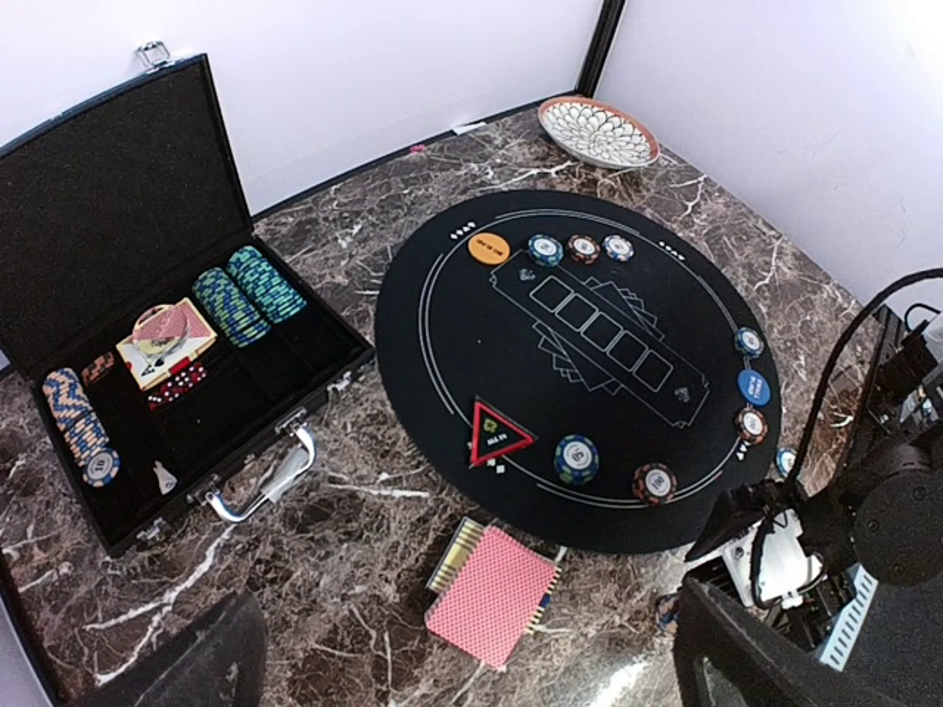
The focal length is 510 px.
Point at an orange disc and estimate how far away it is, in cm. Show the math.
Location: (489, 249)
Edge pixels: (469, 248), (509, 248)
Apparent size = 509 - 469 = 40 px
Physical size ≈ 4.8 cm
Depth = focal length * physical size / apparent size = 510 * 4.8 / 40 = 61.2 cm
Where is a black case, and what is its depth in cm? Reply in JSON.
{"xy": [123, 202], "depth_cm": 38.5}
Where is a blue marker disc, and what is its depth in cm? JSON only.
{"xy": [755, 386], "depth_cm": 52.4}
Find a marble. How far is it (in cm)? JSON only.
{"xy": [335, 563], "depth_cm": 37.3}
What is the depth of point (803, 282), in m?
0.666
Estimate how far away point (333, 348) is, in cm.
45.8
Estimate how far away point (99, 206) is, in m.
0.368
